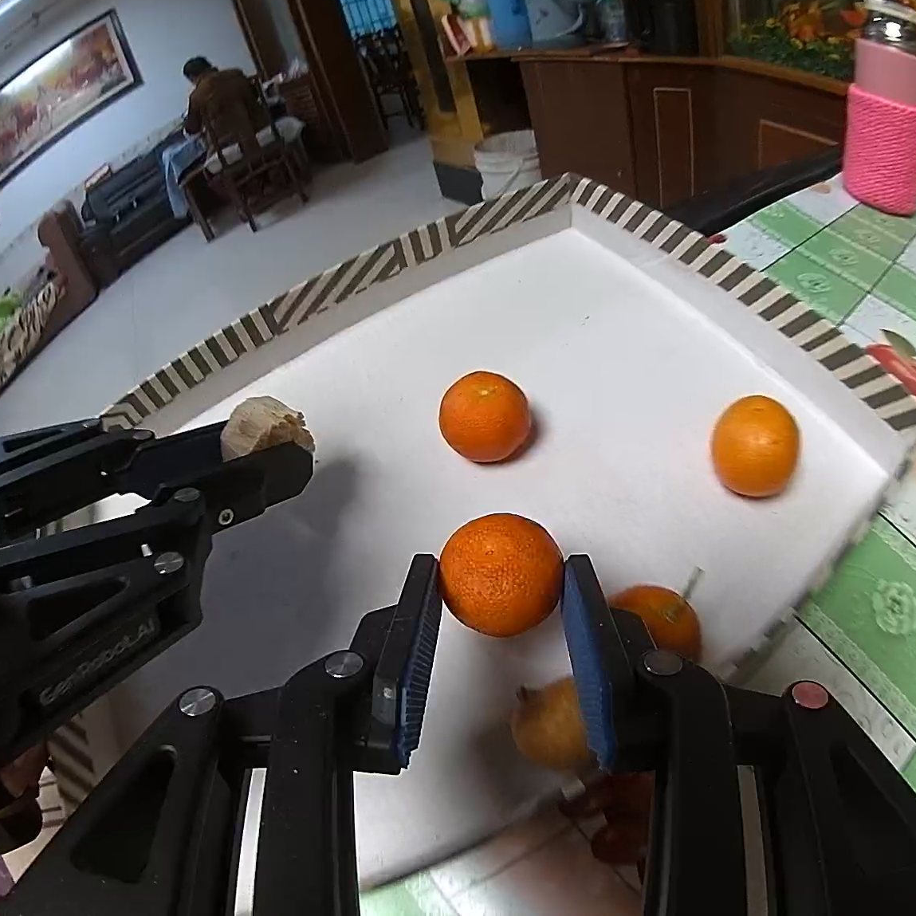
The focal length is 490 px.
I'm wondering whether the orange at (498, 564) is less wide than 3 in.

Yep

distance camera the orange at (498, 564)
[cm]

10.9

